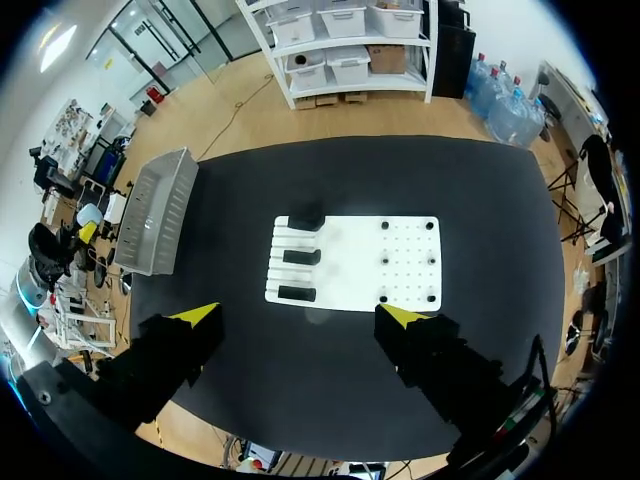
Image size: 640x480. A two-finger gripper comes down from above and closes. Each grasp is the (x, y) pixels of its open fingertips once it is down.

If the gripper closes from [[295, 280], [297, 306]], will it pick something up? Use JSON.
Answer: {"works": true}

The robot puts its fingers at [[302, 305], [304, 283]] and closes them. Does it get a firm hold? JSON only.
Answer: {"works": true}

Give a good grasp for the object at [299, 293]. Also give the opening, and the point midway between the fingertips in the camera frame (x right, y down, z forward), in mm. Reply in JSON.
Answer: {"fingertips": [[300, 306], [302, 281]], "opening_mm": 42, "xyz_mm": [-10, 99, 337]}

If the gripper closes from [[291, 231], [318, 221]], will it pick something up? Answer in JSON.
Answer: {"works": false, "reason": "finger_hits_object"}

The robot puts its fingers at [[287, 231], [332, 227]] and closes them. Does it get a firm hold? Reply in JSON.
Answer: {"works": true}

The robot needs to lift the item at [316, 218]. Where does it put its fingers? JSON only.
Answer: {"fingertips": [[307, 238], [310, 214]]}

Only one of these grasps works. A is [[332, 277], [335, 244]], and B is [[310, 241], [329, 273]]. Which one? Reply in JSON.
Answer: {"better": "B", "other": "slips"}

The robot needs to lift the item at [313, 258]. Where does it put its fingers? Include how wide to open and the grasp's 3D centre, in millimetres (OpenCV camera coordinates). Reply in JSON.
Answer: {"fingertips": [[304, 271], [306, 247]], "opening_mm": 40, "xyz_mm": [-3, 42, 349]}

